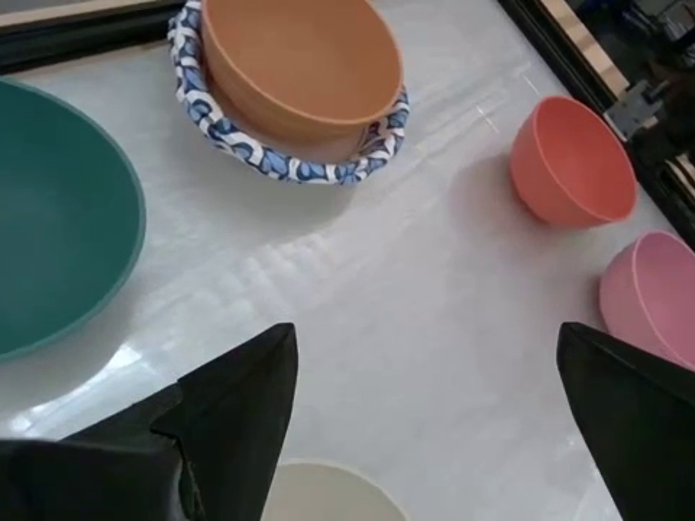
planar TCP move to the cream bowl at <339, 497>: Left: 37 mm; down: 164 mm.
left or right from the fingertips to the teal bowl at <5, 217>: Left.
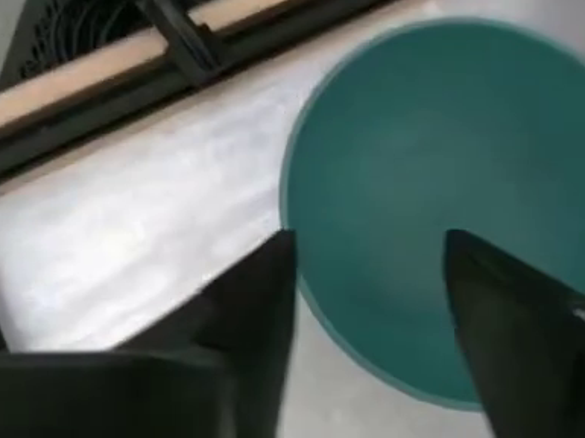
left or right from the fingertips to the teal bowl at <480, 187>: Right.
